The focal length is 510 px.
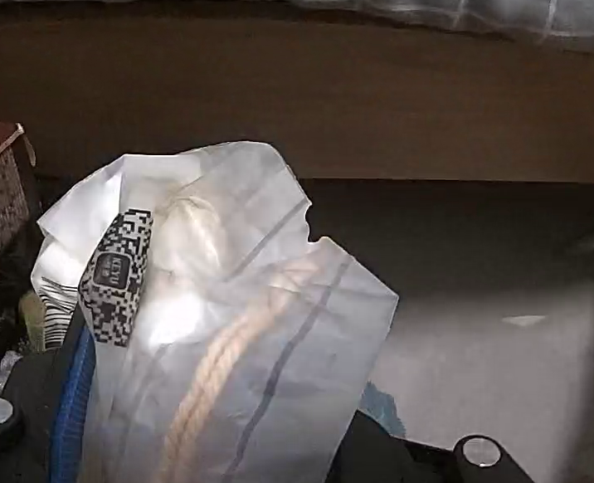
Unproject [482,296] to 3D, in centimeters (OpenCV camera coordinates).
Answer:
(26.0, 7.8, 67.5)

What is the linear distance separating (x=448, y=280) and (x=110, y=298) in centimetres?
63.0

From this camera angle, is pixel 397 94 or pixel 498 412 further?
pixel 498 412

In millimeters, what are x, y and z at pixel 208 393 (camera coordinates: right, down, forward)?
(-14, 25, 81)

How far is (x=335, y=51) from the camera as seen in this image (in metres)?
0.25

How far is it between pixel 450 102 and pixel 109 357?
27.6cm

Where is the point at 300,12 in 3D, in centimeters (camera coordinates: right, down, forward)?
(0.6, -10.5, 22.2)

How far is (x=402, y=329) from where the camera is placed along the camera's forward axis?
25.21 inches

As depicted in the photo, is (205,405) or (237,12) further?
(237,12)

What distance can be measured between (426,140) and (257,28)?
0.17m

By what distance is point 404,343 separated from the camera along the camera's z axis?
63.4 centimetres

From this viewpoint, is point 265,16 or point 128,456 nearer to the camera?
point 128,456

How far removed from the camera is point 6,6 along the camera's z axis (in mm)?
189

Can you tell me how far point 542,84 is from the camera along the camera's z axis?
295 millimetres

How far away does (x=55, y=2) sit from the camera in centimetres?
19.4

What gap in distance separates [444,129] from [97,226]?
276 millimetres

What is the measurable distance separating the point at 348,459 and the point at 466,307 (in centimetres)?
63.4

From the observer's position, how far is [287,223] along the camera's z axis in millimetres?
112

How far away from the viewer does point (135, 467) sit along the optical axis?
0.08 metres

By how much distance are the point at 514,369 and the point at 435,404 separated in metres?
0.13

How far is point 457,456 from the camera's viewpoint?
0.08 metres

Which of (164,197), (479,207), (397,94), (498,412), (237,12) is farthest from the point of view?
(479,207)

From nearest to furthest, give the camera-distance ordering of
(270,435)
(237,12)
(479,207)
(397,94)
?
(270,435) < (237,12) < (397,94) < (479,207)
